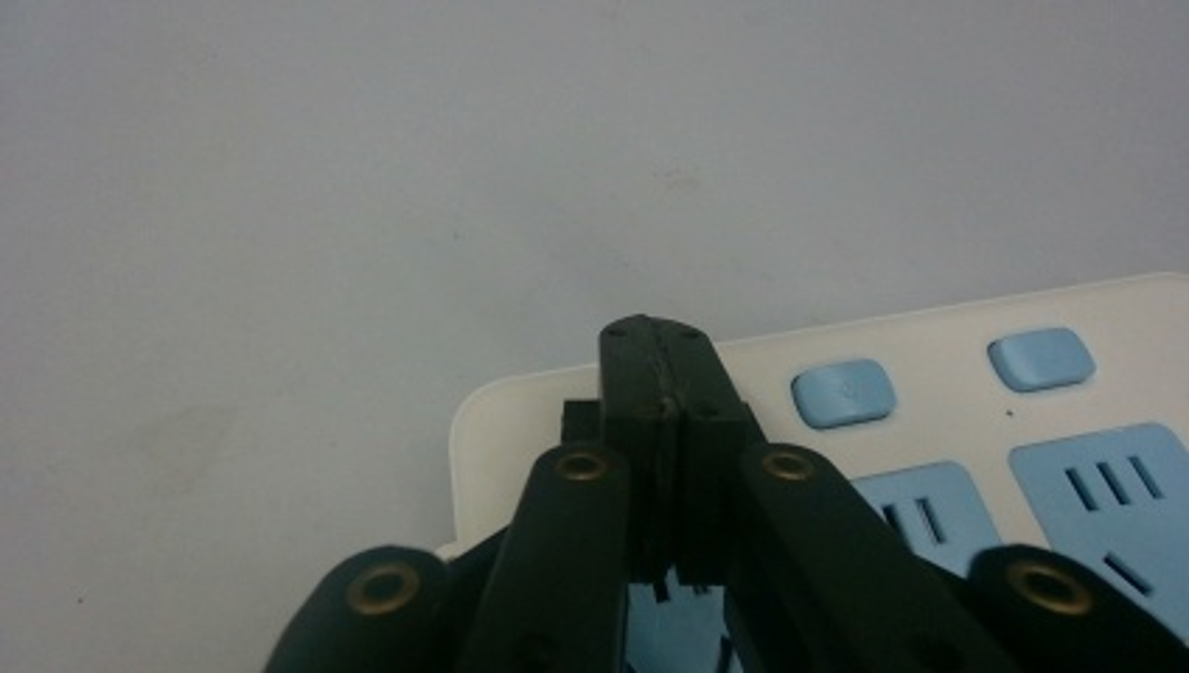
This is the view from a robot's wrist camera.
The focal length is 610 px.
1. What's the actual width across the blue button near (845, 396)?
The blue button near (845, 396) is roughly 11 millimeters across.
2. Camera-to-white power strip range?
The white power strip is at a depth of 113 millimeters.
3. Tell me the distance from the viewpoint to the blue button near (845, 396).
The scene depth at the blue button near (845, 396) is 113 millimeters.
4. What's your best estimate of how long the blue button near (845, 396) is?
The overall length of the blue button near (845, 396) works out to 19 millimeters.
